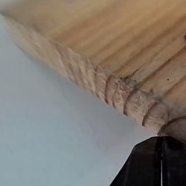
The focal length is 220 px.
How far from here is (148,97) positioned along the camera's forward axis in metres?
0.087

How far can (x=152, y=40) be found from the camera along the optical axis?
0.345 feet

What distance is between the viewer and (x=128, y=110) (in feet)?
0.338

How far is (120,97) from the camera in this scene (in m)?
0.101

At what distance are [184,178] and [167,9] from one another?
0.089 m

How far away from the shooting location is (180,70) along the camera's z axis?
0.092 meters

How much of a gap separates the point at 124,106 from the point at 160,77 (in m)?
0.021

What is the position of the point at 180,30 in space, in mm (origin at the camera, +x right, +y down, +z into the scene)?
(41, -30, 106)

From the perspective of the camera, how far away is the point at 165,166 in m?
0.067

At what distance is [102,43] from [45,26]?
31mm

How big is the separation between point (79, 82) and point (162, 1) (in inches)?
2.42

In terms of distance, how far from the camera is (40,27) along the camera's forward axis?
125 mm

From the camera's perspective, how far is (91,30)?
4.61 inches

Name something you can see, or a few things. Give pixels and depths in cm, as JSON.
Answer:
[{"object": "seat board", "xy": [133, 46], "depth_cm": 10.5}]

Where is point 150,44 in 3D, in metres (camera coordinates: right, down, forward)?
(0.026, -0.022, 0.104)
